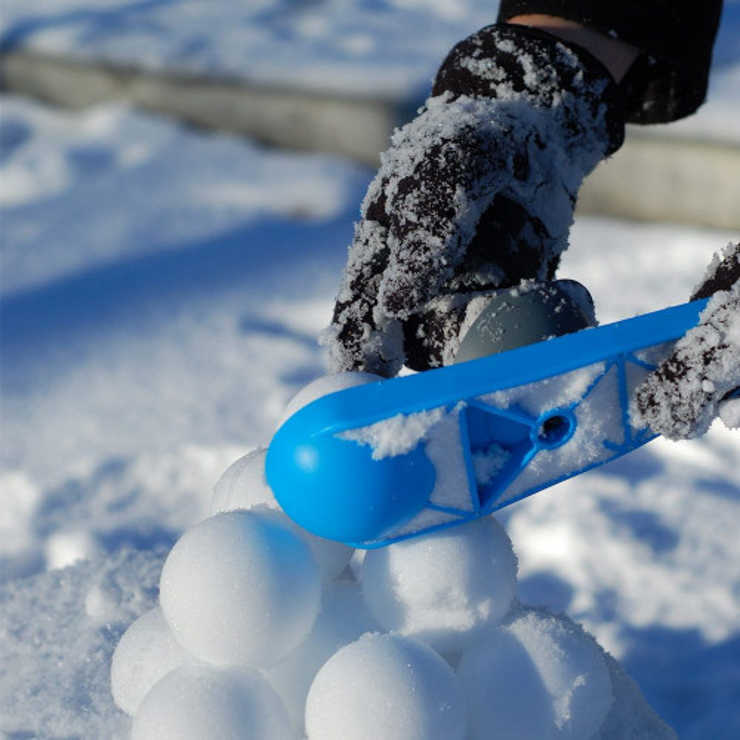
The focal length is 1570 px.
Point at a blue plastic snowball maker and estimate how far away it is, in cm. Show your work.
Pixel: (468, 434)
Opposite edges: (278, 499), (705, 304)
Size in pixels = √((705 − 278)² + (499 − 304)²) = 469 px
Real size ≈ 19.8 cm
Distance from the camera = focal length × real size ÷ size in pixels = 1570 × 19.8 ÷ 469 = 66.3 cm
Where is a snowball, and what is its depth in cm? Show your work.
Pixel: (240, 589)
Opposite edges: (160, 589), (320, 589)
Size in pixels = 320 − 160 = 160 px
Real size ≈ 7.0 cm
Distance from the camera = focal length × real size ÷ size in pixels = 1570 × 7.0 ÷ 160 = 68.7 cm
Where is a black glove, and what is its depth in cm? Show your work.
Pixel: (471, 197)
Opposite edges: (352, 369), (574, 46)
Size in pixels = √((574 − 352)² + (369 − 46)²) = 392 px
Real size ≈ 19.2 cm
Distance from the camera = focal length × real size ÷ size in pixels = 1570 × 19.2 ÷ 392 = 76.9 cm
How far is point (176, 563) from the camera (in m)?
0.694
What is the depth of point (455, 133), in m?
0.744
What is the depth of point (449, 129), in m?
0.748
